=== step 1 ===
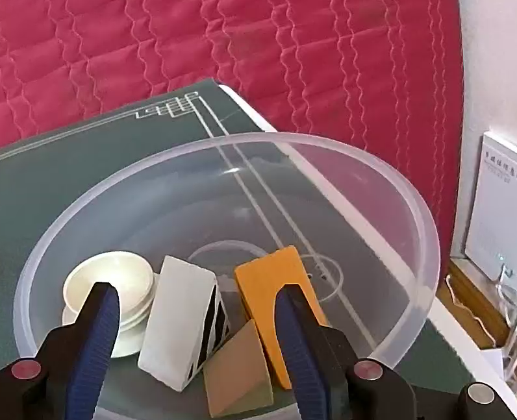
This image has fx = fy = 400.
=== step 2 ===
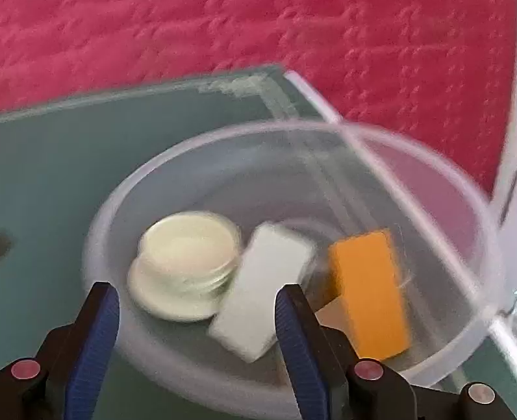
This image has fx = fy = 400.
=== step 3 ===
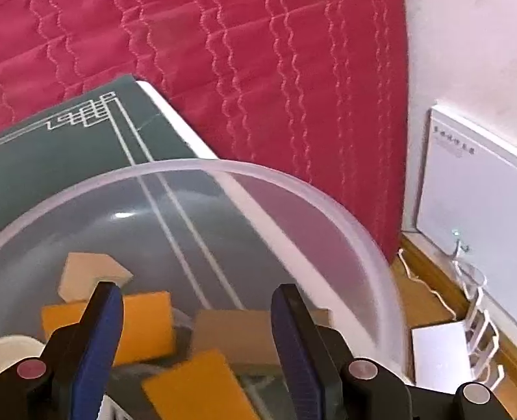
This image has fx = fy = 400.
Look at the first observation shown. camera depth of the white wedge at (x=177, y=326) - 0.174 meters
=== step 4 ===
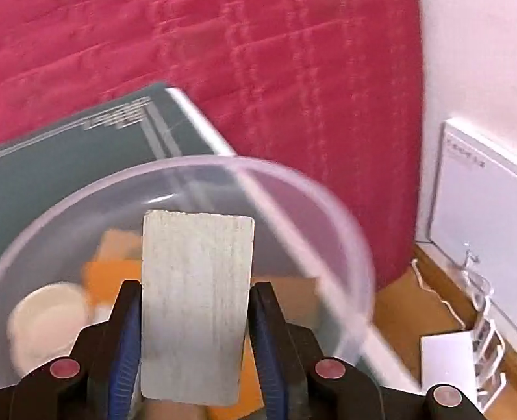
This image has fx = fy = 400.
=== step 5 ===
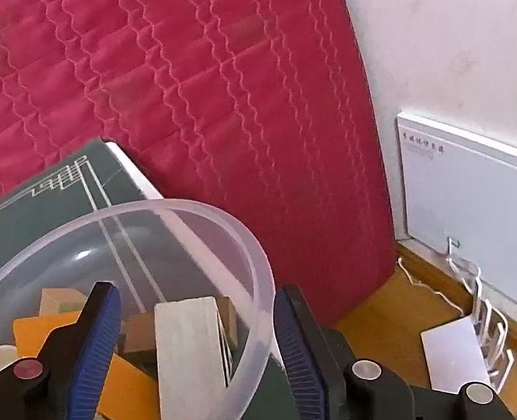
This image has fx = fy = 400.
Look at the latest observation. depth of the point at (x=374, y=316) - 1.006 meters
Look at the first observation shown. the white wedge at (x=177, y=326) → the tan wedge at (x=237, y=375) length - 0.037 meters
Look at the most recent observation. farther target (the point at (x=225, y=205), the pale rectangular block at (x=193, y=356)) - the point at (x=225, y=205)
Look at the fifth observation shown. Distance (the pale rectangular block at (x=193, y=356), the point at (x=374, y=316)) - 0.928 meters
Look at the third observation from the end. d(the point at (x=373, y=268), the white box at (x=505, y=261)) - 0.702 meters
